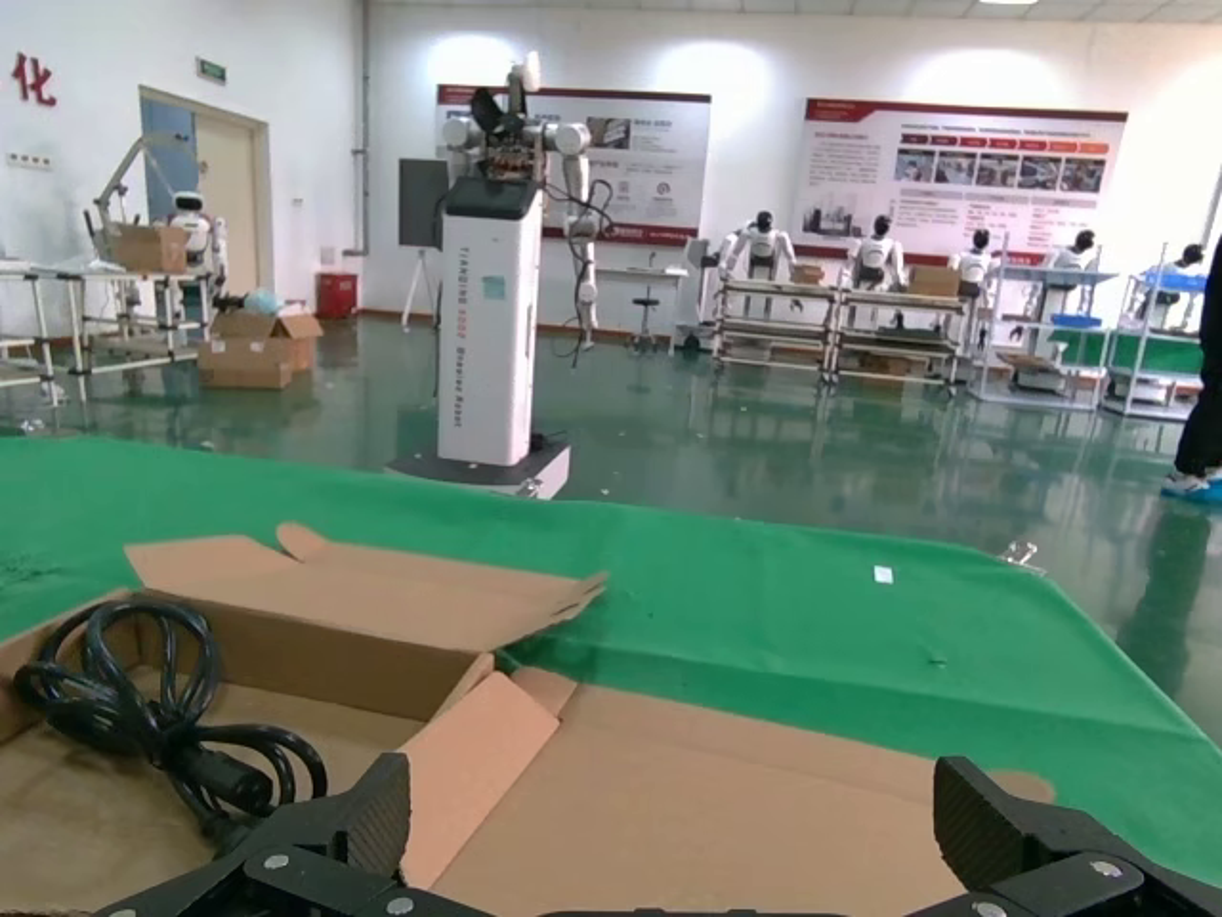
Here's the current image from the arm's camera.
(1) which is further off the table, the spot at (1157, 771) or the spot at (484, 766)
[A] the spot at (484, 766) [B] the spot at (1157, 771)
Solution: A
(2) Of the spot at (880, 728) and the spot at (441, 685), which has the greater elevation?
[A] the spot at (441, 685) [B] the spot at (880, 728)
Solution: A
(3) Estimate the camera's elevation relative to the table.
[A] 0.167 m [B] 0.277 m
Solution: B
